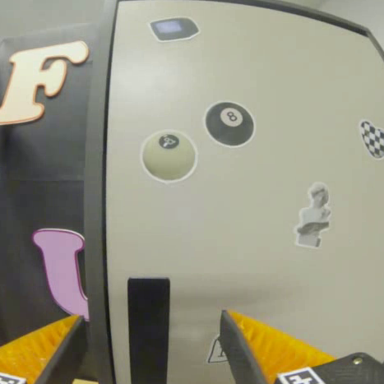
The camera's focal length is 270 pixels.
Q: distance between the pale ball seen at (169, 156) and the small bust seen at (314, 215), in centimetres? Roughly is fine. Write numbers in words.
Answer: fourteen centimetres
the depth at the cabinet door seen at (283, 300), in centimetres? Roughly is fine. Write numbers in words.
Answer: twenty centimetres
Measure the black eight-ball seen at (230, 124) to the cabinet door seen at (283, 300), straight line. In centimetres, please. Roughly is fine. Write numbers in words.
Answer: eighteen centimetres
